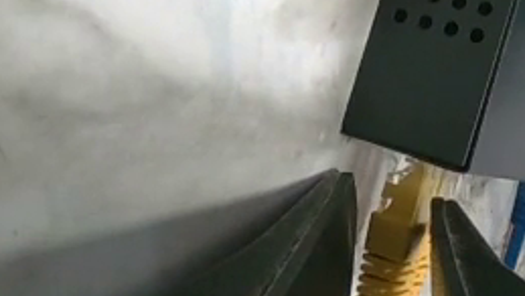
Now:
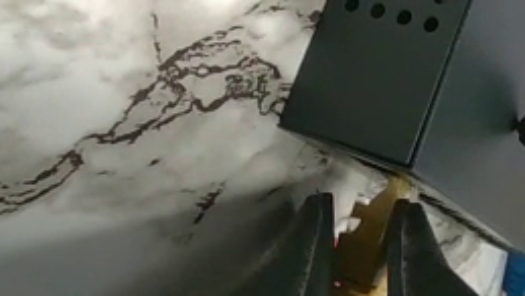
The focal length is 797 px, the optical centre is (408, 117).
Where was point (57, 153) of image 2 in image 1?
out of view
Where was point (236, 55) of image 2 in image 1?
out of view
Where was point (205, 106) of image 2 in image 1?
out of view
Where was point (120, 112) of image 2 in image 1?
out of view
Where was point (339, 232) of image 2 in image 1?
on the gripper
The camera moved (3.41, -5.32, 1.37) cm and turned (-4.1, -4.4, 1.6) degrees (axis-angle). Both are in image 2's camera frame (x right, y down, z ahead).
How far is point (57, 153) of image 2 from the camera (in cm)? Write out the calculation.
In image 1: out of view, so can't triangulate
Estimated depth ≈ 9.0 cm
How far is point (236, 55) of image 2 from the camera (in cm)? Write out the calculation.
In image 1: out of view, so can't triangulate
Estimated depth ≈ 11.7 cm
